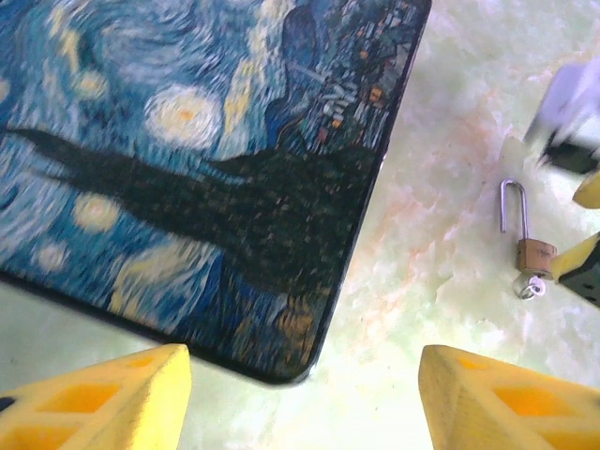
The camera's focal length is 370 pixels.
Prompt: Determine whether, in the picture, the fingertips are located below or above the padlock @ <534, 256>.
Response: Below

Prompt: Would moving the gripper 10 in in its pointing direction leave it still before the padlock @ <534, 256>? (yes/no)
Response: No

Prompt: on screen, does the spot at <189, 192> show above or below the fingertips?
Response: Above

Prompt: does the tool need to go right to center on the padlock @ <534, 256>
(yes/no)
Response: Yes

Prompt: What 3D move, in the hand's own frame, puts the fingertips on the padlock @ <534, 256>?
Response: Right: 6.9 in, down: 3.4 in, forward: 6.6 in

